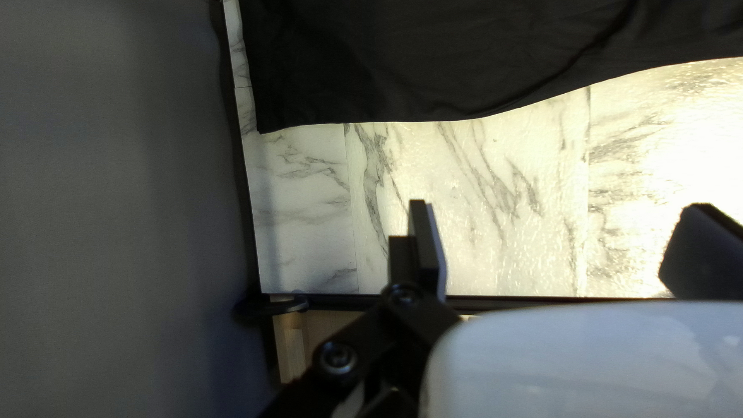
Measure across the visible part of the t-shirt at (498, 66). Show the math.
Actual size ≈ 50.5 cm
Endpoints: (249, 66), (658, 66)
Size in the image = 658 - 249 = 409 px
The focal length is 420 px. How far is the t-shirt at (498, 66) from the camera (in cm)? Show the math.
Distance from the camera = focal length * actual size / size in the image = 420 * 50.5 / 409 = 51.9 cm
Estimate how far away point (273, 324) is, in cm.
66.9
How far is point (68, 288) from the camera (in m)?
0.387
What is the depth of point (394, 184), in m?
0.569
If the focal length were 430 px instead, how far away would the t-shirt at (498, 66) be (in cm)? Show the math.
Distance from the camera = focal length * actual size / size in the image = 430 * 50.5 / 409 = 53.1 cm
